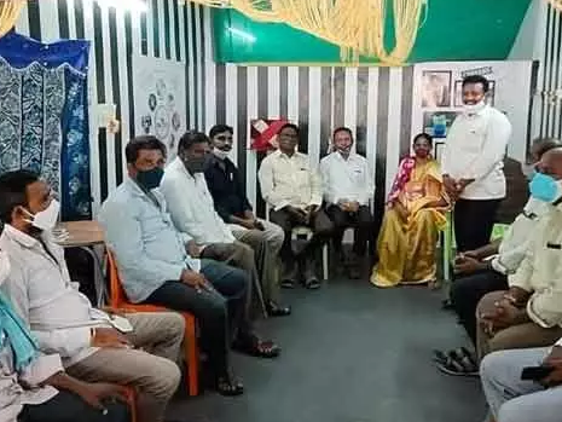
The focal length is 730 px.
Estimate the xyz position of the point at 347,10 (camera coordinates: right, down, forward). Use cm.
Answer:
(32, -96, 353)

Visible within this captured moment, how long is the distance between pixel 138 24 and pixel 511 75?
341 centimetres

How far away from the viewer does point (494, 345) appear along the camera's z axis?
317cm

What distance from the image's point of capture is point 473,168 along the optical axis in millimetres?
5423

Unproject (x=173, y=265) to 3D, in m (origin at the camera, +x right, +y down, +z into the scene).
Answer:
(-0.57, 0.29, 3.88)

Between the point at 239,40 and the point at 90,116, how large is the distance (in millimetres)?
2581

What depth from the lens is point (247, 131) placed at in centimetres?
737

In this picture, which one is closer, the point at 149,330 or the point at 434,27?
the point at 149,330

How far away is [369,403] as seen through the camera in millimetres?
3607

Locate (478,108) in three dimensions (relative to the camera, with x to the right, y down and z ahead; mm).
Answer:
(1479, -768, 5476)

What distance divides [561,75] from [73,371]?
469cm

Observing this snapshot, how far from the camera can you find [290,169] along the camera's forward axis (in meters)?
6.22

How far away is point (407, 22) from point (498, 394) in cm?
266

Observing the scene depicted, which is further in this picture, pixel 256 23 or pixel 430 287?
pixel 256 23

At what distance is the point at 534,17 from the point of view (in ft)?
22.1

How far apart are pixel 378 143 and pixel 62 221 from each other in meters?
3.33

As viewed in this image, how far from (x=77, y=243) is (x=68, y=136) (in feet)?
4.34

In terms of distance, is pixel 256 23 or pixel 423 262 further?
pixel 256 23

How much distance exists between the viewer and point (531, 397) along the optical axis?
2.43 m

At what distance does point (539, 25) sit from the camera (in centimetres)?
662

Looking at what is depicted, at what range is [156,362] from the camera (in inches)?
113

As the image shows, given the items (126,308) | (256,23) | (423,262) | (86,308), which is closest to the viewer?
(86,308)

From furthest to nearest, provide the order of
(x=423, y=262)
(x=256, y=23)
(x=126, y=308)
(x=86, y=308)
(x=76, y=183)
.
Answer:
(x=256, y=23), (x=423, y=262), (x=76, y=183), (x=126, y=308), (x=86, y=308)
